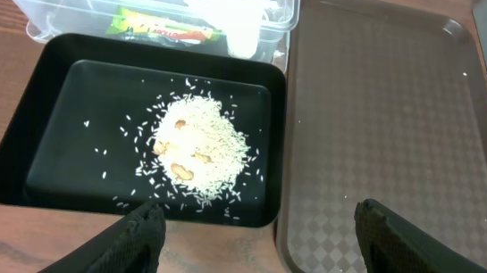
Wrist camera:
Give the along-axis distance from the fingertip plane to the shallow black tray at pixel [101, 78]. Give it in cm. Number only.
25.9

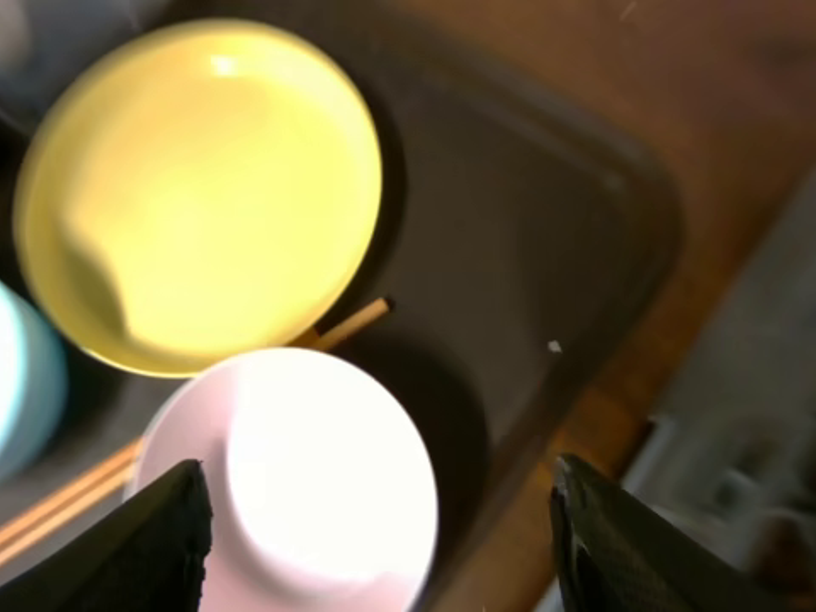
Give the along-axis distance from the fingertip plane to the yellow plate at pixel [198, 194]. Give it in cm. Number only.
20.9

